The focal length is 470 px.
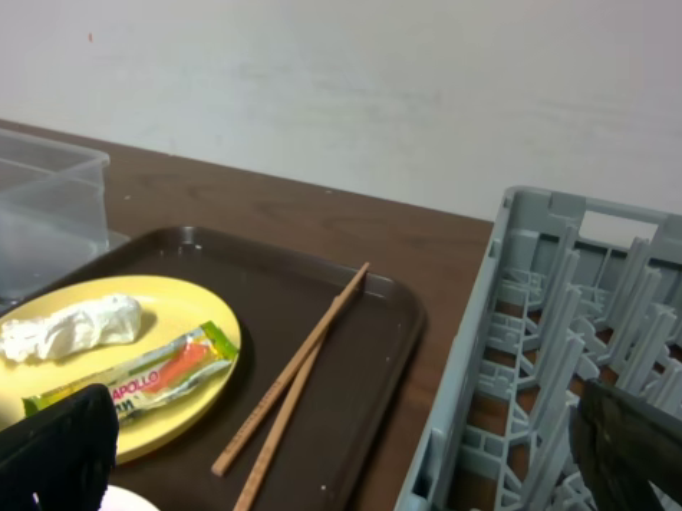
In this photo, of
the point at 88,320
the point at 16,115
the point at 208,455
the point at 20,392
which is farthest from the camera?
the point at 16,115

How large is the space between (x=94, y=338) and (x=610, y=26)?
55.7 cm

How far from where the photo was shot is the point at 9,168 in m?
0.48

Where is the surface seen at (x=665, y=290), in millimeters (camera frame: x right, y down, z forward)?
(287, 31, 412)

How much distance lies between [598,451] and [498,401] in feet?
0.83

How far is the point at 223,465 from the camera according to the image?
26.6 centimetres

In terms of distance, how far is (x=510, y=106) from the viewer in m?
0.54

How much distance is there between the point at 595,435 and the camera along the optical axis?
87 millimetres

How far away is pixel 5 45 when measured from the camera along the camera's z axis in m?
0.78

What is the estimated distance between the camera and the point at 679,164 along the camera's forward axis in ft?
1.64

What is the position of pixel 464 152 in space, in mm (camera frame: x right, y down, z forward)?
(152, -126, 575)

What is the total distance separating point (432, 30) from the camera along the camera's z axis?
0.53 m

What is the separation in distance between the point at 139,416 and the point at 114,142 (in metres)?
0.63

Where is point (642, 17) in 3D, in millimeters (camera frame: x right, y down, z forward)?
(299, -236, 460)

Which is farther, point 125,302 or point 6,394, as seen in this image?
point 125,302

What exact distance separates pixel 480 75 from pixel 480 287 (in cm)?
34.5

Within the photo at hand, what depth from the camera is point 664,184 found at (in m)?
0.51

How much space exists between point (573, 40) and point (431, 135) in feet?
0.59

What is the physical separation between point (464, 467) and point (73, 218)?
1.239 feet

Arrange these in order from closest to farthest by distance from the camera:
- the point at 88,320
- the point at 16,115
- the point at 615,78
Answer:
1. the point at 88,320
2. the point at 615,78
3. the point at 16,115

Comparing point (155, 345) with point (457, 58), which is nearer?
point (155, 345)

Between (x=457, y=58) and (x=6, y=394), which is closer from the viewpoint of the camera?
(x=6, y=394)

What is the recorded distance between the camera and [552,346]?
0.32 meters
